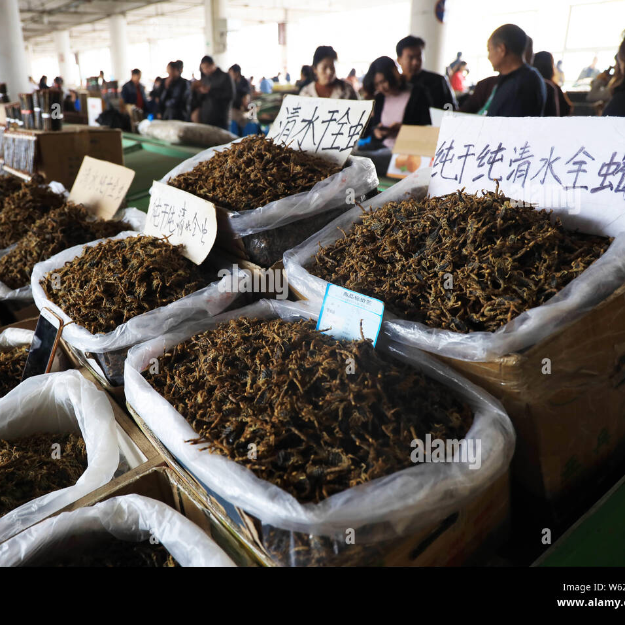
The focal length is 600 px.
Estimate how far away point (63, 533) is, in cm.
91.8
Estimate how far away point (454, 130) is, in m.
1.24
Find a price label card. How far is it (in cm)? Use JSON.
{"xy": [556, 165], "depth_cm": 107.8}
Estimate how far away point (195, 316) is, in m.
1.25
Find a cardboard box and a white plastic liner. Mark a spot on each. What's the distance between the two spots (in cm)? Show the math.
Cardboard box: pixel (412, 549), depth ~ 80.2 cm
White plastic liner: pixel (345, 506), depth ~ 74.4 cm
Difference in the image plane ~ 12.4 cm
Depth difference = 80.2 - 74.4 = 5.8 cm
Distance = sqrt(difference in the image plane**2 + depth difference**2) = sqrt(12.4**2 + 5.8**2) = 13.7 cm
